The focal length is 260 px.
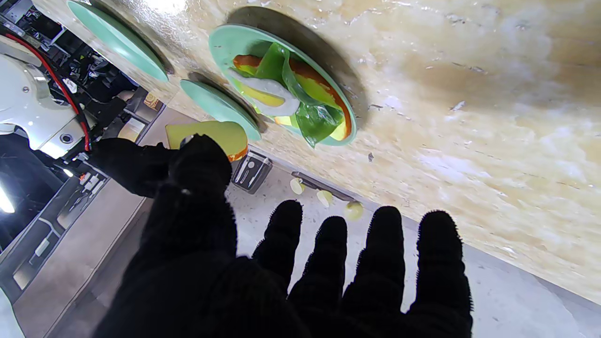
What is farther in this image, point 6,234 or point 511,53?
point 6,234

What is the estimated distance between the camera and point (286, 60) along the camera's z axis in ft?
0.664

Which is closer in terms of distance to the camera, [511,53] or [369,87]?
[511,53]

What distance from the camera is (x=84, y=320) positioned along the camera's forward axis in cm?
69.3

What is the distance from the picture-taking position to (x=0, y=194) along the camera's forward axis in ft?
9.597

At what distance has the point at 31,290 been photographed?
0.748 m

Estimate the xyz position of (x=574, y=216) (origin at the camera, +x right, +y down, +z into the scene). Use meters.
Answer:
(0.244, 0.038, 0.222)

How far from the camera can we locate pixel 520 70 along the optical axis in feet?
0.450

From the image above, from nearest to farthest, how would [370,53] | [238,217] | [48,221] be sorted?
[370,53] → [238,217] → [48,221]

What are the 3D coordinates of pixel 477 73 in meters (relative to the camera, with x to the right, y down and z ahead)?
(0.108, -0.060, 0.153)

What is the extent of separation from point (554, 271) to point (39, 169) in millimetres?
4880

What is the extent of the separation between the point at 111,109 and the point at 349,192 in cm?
45.9

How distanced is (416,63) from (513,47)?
0.053m

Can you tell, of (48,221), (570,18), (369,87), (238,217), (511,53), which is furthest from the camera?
(48,221)

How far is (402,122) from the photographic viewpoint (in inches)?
9.39

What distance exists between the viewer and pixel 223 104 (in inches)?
18.55

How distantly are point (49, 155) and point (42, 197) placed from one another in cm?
420.9

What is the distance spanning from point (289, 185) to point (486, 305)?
0.479 meters

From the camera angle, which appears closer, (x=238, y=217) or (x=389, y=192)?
(x=389, y=192)

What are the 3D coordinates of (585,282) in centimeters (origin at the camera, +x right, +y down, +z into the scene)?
(37.8, 14.4, 32.8)

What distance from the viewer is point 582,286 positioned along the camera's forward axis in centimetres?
34.7

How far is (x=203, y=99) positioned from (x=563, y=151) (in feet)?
1.655

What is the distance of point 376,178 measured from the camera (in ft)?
1.335
